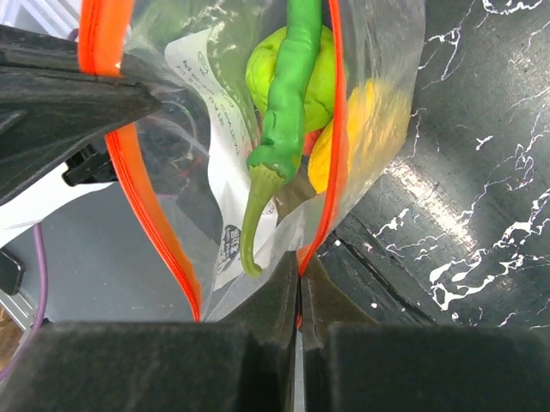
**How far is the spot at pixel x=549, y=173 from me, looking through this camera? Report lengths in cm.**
28.5 cm

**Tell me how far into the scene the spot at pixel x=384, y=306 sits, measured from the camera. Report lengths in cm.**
38.4 cm

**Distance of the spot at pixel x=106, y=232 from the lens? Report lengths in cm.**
53.7 cm

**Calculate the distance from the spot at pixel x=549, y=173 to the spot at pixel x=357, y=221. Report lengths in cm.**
17.1 cm

